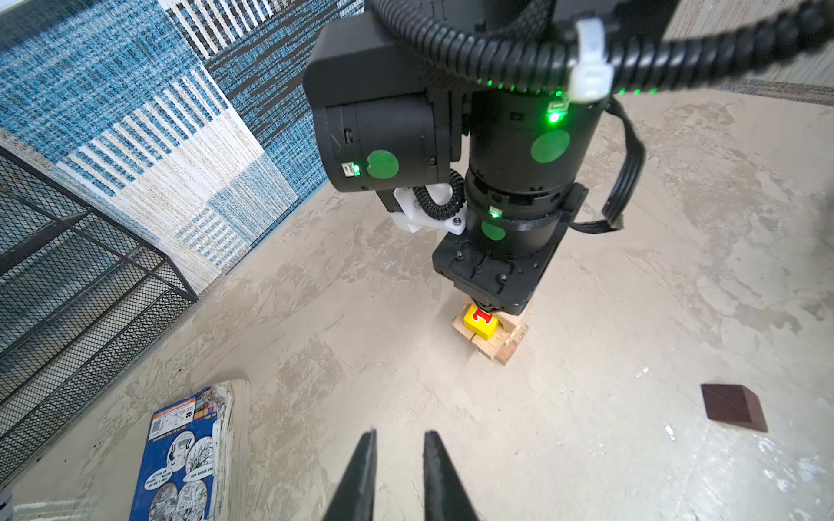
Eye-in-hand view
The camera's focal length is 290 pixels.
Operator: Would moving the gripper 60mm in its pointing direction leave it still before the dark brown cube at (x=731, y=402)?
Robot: Yep
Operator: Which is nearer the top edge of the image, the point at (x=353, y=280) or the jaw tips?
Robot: The point at (x=353, y=280)
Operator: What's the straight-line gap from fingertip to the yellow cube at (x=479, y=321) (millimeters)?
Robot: 213mm
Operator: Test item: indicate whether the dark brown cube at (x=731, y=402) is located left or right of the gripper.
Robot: Right
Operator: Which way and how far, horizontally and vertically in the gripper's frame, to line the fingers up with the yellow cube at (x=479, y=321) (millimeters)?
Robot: 81mm to the right, 101mm down
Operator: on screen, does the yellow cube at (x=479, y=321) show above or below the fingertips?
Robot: Above
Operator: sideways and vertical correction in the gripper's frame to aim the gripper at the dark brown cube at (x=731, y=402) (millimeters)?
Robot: 298mm to the right, 143mm down
